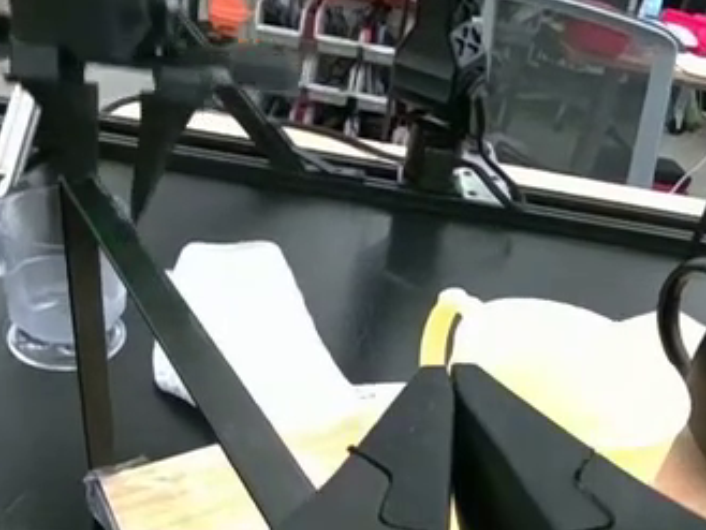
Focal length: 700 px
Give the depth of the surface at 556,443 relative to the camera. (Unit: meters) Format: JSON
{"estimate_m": 0.075}
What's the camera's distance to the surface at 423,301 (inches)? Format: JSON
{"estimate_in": 20.8}
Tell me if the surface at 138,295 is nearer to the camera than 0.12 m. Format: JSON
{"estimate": false}
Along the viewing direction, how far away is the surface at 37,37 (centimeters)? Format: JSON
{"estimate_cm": 27.0}
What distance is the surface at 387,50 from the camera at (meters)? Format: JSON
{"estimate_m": 2.056}
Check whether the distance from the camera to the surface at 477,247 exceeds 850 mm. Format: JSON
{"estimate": false}
